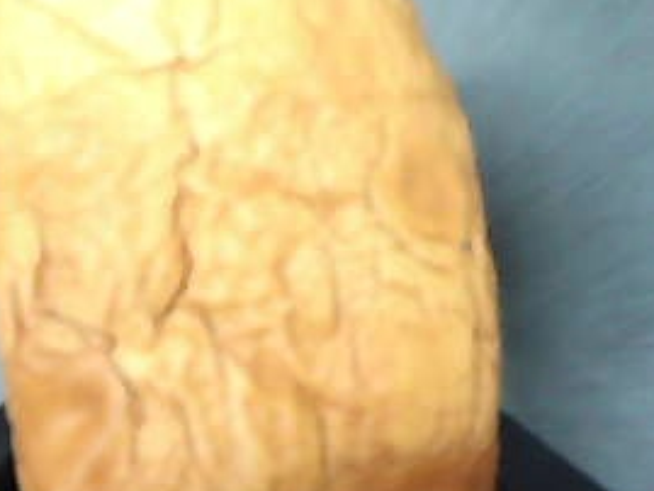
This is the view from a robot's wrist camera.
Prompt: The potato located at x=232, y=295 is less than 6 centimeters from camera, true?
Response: No.

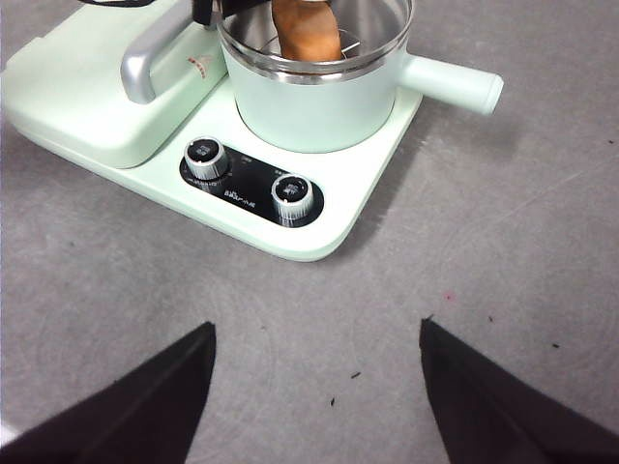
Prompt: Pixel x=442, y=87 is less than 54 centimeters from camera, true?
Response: Yes.

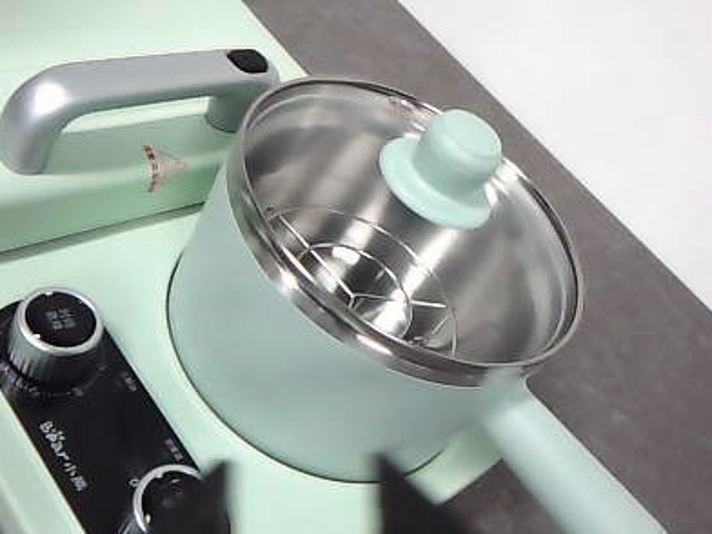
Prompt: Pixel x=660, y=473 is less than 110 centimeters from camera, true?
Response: Yes.

